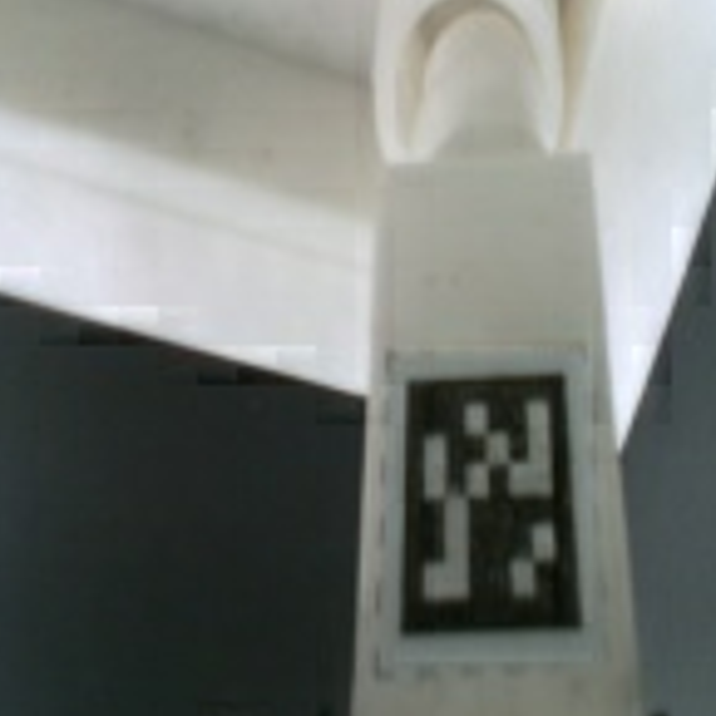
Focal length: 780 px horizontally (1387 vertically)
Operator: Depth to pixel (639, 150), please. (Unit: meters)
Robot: 0.137 meters
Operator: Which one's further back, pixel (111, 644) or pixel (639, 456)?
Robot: pixel (111, 644)
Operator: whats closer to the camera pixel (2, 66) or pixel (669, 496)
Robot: pixel (2, 66)
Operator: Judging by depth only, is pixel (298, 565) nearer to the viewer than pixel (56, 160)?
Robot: no
